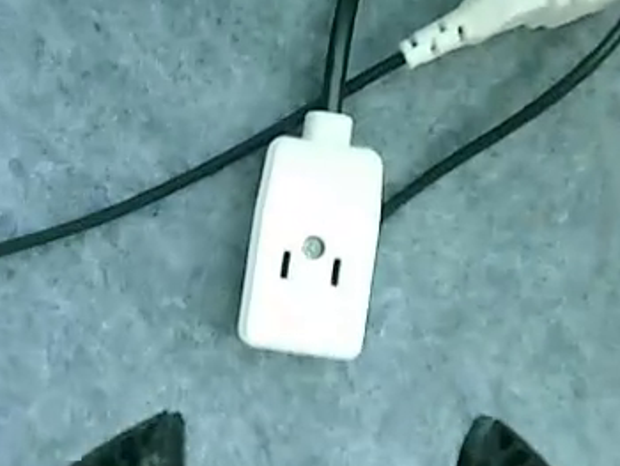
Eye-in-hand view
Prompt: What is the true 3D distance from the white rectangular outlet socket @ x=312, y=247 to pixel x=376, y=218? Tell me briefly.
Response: Taking depth into account, the white rectangular outlet socket @ x=312, y=247 and pixel x=376, y=218 are 17 mm apart.

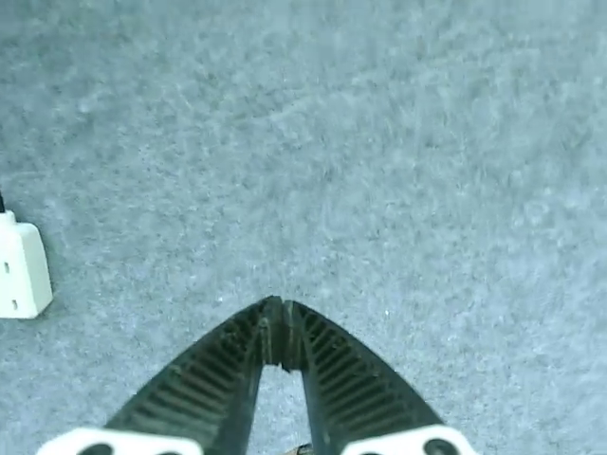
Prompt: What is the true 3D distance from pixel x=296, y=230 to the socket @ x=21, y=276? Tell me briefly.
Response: Taking depth into account, pixel x=296, y=230 and the socket @ x=21, y=276 are 141 mm apart.

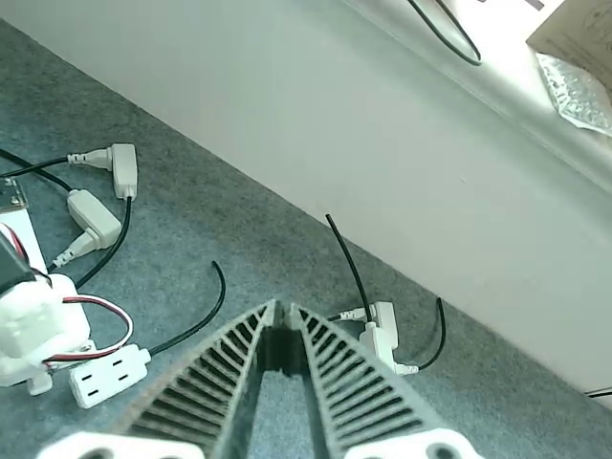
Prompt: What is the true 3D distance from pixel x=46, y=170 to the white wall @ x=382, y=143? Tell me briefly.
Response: Taking depth into account, pixel x=46, y=170 and the white wall @ x=382, y=143 are 321 mm apart.

